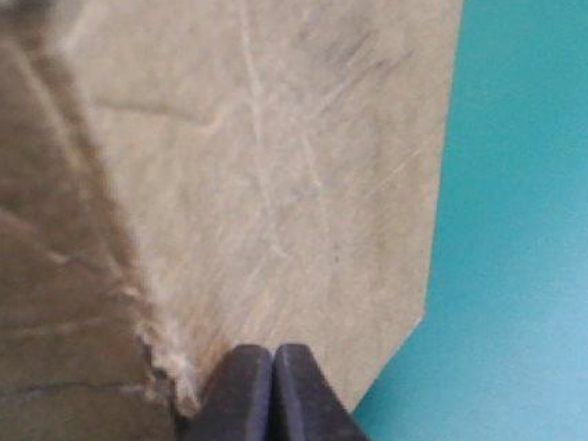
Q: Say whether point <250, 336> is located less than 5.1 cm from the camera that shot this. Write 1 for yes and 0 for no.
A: 0
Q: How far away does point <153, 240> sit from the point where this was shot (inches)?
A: about 3.5 in
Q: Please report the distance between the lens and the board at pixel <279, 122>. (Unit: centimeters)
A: about 11.8 cm
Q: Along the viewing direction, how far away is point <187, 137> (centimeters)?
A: about 9.4 cm
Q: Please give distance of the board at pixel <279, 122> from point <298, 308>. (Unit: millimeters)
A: about 46 mm
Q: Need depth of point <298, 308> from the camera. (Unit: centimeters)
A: about 14.6 cm
